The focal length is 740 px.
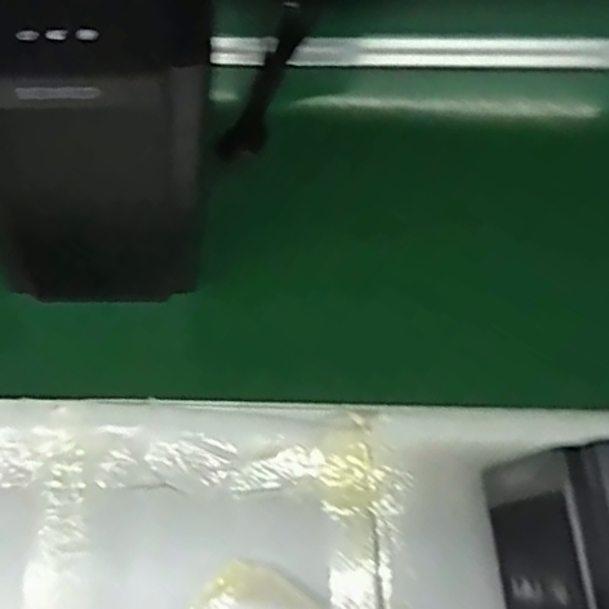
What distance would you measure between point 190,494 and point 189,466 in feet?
0.08

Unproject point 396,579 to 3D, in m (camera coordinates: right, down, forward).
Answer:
(0.069, 0.232, 0.681)

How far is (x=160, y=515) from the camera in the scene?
2.124 ft

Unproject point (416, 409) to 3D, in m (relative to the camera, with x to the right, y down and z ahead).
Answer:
(0.093, 0.093, 0.717)

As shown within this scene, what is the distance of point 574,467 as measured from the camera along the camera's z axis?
55.0cm

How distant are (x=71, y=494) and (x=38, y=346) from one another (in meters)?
0.33

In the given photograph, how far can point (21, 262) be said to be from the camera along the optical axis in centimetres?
61.6

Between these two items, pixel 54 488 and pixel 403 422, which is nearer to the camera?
pixel 54 488

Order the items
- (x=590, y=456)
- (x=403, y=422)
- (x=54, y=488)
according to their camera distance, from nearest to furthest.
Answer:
(x=590, y=456), (x=54, y=488), (x=403, y=422)

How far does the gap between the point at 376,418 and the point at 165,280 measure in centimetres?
23.1

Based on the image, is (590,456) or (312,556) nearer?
(590,456)

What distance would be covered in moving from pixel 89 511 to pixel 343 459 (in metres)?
0.23

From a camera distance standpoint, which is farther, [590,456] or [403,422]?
[403,422]

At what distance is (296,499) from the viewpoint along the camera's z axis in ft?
2.19

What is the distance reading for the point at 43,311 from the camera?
91.3cm

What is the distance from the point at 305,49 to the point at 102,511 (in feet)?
1.84

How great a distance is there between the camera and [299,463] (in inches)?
26.77

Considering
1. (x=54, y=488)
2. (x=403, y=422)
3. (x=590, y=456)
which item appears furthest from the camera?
(x=403, y=422)

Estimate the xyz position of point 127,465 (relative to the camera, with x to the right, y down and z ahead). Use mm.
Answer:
(-162, 143, 653)

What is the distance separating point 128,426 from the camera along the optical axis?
0.66m

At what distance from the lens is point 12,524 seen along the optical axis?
624 mm

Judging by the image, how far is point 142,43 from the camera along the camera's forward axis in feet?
1.41

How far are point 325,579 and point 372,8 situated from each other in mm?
675
